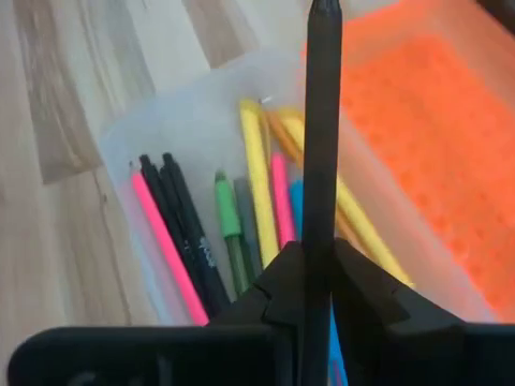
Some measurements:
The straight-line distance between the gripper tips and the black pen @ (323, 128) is 3.9 cm.
